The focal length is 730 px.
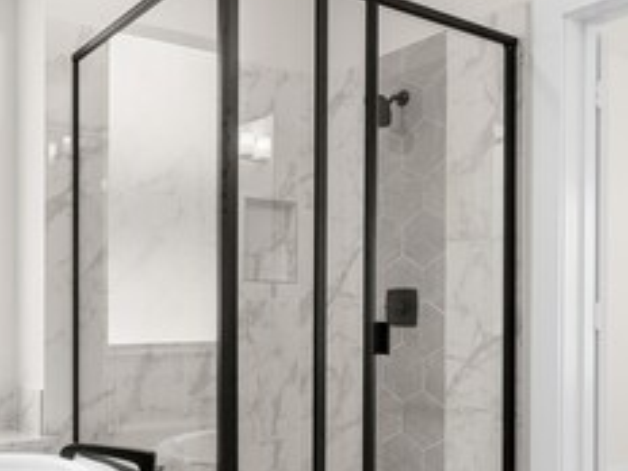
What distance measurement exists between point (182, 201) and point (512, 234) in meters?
1.20

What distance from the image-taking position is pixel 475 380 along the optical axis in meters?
2.72

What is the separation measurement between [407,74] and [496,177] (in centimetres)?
47

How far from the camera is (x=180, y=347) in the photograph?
218 centimetres

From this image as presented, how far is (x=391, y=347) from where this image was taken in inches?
102

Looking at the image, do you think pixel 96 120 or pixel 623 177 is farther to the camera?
pixel 623 177

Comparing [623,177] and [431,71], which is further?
[623,177]

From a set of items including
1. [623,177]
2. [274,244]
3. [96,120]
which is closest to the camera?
[274,244]

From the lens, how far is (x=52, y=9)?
2.60 metres

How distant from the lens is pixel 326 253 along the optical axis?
7.32 feet

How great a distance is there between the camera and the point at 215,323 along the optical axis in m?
2.00

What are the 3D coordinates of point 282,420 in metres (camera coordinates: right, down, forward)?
(-0.10, 0.54, 2.11)

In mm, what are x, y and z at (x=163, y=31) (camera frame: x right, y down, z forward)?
(-492, -643, 2349)

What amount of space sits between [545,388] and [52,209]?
179 centimetres

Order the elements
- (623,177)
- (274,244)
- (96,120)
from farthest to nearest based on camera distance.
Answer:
1. (623,177)
2. (96,120)
3. (274,244)

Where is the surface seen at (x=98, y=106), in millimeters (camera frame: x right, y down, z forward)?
(-780, -461, 2574)

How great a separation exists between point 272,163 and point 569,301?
1.14 m

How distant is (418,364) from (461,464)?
39 centimetres

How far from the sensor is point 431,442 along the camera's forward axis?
271 centimetres

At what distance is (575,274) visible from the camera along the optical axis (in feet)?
8.85

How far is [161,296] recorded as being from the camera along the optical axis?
7.51 feet

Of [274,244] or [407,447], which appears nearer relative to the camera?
[274,244]

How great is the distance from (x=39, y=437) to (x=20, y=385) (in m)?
0.26
